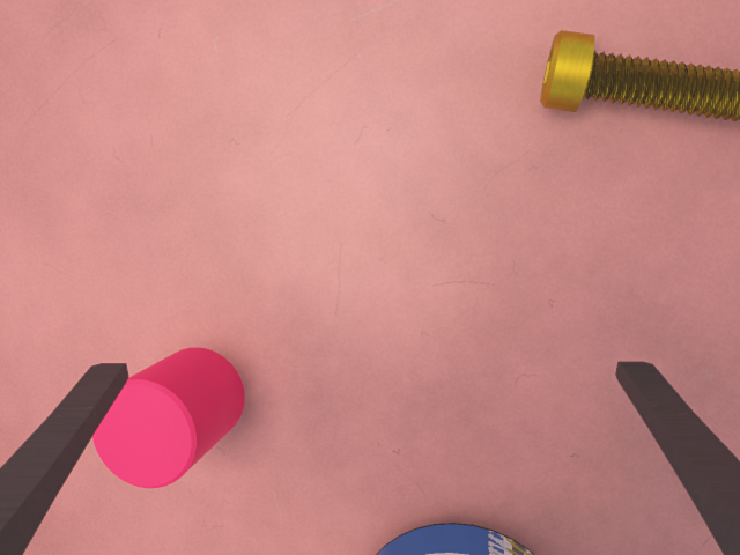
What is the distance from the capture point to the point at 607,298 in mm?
168

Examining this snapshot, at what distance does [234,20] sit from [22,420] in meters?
0.15

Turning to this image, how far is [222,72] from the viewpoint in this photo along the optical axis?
178mm

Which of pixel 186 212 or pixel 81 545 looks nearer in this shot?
pixel 186 212

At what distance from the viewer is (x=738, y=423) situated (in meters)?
0.17

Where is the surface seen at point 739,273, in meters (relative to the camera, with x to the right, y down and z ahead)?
(0.098, -0.001, 0.161)

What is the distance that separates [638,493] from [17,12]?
9.17 inches

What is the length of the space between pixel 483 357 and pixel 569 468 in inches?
1.60

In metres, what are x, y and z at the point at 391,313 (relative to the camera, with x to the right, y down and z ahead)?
(0.006, 0.011, 0.179)

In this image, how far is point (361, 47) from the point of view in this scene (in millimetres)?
170

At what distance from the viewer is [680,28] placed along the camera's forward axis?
15.5 cm

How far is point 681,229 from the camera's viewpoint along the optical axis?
0.16 m

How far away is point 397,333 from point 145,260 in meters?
0.08

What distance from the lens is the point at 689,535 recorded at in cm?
17.3

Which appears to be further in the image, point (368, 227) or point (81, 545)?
point (81, 545)

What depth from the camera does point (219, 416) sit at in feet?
0.56
